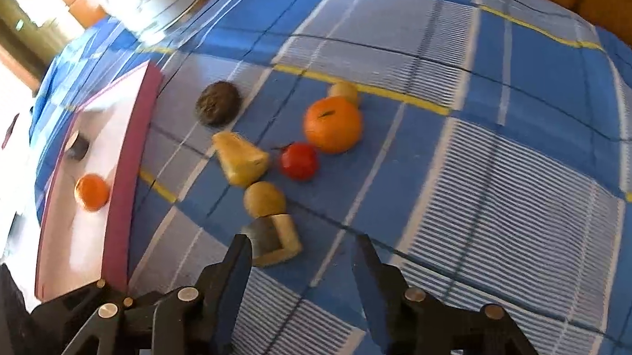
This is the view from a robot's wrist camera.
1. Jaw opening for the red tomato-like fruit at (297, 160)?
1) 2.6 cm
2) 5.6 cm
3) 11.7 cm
1
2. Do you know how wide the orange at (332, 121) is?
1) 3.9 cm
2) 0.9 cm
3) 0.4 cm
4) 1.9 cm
1
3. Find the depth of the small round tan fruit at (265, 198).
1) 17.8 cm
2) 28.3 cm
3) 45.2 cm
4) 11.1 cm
1
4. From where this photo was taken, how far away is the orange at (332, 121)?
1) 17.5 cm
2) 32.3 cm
1
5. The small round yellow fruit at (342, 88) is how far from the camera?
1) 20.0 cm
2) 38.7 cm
1
